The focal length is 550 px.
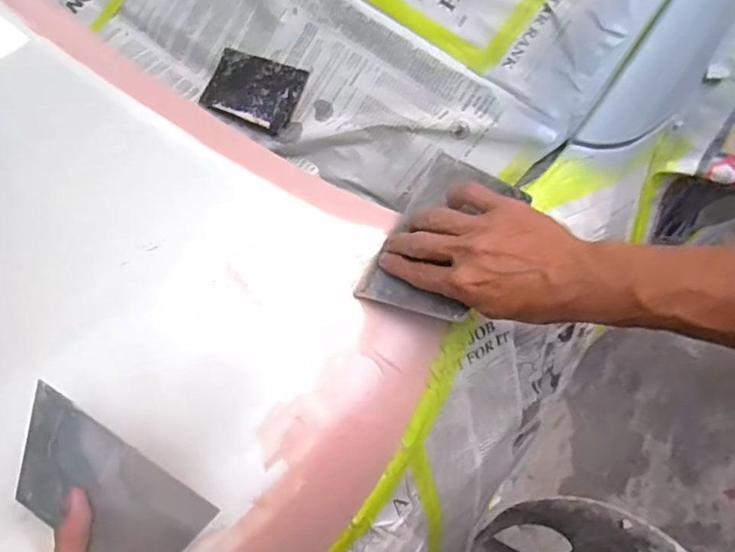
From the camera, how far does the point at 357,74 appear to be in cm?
57.0

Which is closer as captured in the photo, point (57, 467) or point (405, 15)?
point (57, 467)

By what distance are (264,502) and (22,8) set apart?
1.936 feet

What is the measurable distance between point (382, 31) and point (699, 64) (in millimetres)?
279

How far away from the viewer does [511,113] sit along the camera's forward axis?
53.3 cm

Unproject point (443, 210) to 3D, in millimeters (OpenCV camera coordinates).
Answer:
(57, -51, 440)

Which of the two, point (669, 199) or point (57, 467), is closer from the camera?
point (57, 467)

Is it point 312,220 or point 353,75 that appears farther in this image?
point 353,75

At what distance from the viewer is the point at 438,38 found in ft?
1.77

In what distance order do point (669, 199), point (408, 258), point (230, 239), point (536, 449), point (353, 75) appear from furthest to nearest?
point (536, 449), point (669, 199), point (353, 75), point (230, 239), point (408, 258)

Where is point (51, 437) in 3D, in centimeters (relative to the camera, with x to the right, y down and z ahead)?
(-21.7, 11.1, 35.1)

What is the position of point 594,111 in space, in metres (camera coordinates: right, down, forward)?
(0.196, -0.145, 0.521)

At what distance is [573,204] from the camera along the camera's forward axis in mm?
517

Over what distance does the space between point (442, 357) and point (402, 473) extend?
11.0cm

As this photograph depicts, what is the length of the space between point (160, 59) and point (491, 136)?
391 mm

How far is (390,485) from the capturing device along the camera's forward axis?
0.49 metres

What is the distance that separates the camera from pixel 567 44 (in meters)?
0.52

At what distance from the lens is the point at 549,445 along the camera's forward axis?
1.74 m

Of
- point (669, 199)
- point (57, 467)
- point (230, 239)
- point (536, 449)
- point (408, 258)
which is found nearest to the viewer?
point (57, 467)

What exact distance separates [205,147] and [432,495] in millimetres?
398

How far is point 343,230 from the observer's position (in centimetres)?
51.1

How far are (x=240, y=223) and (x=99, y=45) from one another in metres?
0.27

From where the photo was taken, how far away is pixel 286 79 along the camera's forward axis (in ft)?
1.90
